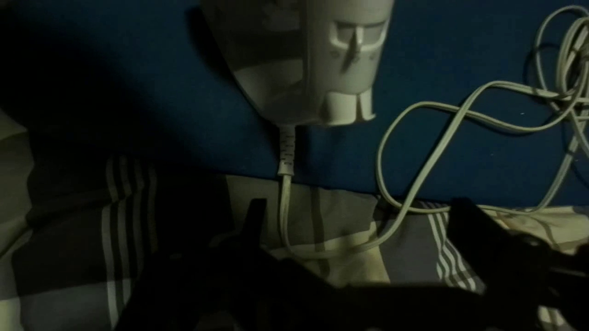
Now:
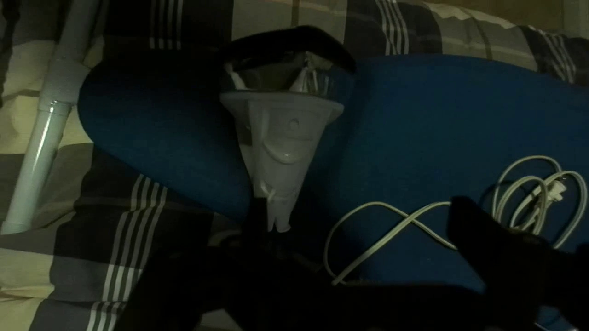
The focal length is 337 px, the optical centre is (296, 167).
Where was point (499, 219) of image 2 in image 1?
[550, 86]
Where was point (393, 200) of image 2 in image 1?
[436, 95]
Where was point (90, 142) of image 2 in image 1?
[21, 132]
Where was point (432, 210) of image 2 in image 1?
[483, 93]
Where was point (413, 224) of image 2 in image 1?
[467, 118]
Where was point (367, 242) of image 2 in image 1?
[423, 153]
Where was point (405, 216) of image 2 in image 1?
[455, 110]
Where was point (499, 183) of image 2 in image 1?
[537, 47]
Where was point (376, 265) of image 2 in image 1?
[441, 177]
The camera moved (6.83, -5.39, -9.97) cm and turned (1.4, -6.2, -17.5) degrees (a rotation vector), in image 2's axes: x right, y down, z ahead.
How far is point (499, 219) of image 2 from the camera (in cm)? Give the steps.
Same point in image 1: (550, 86)
Lens distortion: small
Corrected for the turn = (550, 86) rotated by (-1.4, 6.2, 17.5) degrees = (624, 180)
Disparity in x = 624 - 499 = 125 px
Pixels from centre = 624 - 296 = 328 px
Depth = (focal length × move right - pixels from centre × move ahead) / disparity = (337 × 6.83 - 328 × (-9.97)) / 125 = (2301.71 - (-3270.16)) / 125 = 5571.87 / 125 = 44.6 cm
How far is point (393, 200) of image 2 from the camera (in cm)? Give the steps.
Same point in image 1: (436, 95)
Lens distortion: small
Corrected for the turn = (436, 95) rotated by (-1.4, 6.2, 17.5) degrees = (495, 153)
Disparity in x = 495 - 393 = 102 px
Pixels from centre = 495 - 296 = 199 px
Depth = (focal length × move right - pixels from centre × move ahead) / disparity = (337 × 6.83 - 199 × (-9.97)) / 102 = (2301.71 - (-1984.03)) / 102 = 4285.74 / 102 = 42.0 cm
